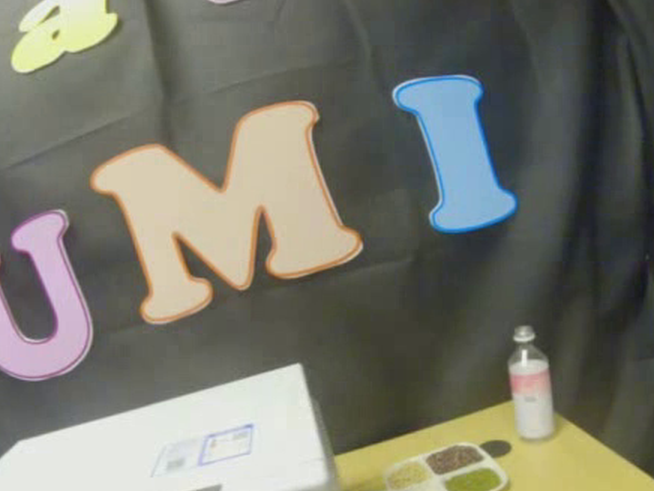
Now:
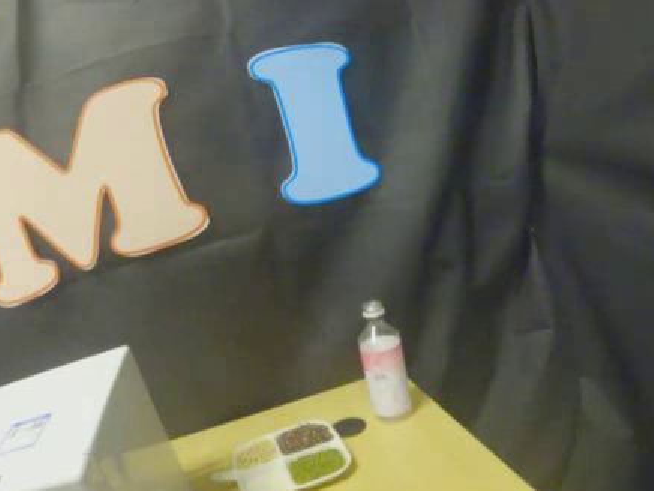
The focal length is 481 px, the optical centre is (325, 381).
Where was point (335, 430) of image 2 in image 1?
[483, 451]
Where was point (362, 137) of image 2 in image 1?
[499, 168]
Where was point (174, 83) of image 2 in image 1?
[324, 108]
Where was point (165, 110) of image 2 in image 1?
[317, 134]
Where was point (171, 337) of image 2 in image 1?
[323, 358]
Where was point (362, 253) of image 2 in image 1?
[502, 280]
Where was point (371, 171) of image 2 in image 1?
[509, 201]
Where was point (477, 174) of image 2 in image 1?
[599, 206]
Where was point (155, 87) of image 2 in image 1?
[305, 111]
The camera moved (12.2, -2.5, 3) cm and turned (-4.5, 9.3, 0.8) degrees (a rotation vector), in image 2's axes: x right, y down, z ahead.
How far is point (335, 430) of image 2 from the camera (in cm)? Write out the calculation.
Match in image 1: (483, 451)
Lens distortion: too large to triangulate
Depth by eye ≈ 78.7 cm
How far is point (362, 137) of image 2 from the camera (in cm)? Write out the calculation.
Match in image 1: (499, 168)
Lens distortion: too large to triangulate
Depth by eye ≈ 72.6 cm
